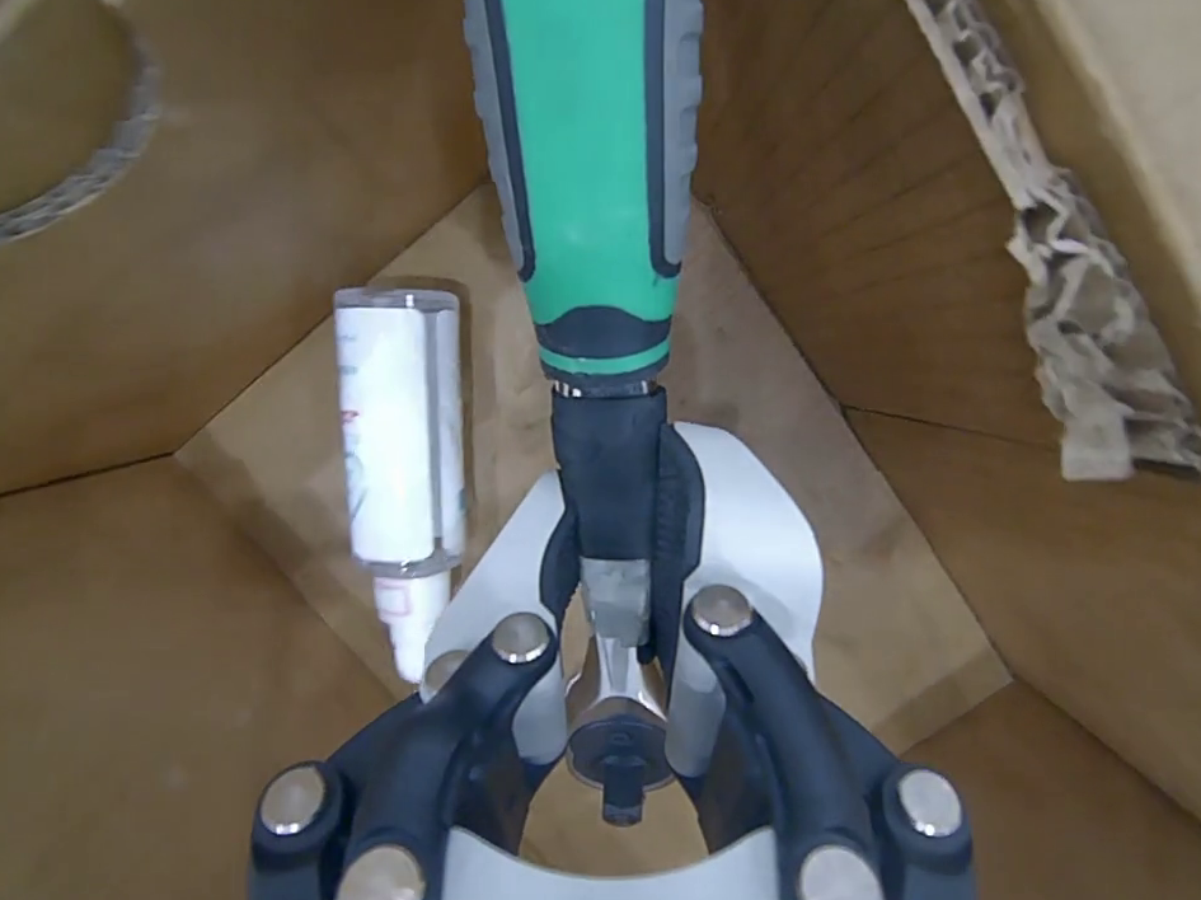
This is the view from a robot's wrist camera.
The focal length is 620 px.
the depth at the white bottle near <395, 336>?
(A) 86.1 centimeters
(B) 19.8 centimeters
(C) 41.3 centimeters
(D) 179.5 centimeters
(B)
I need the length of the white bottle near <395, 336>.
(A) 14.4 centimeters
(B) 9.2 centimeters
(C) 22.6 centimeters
(A)
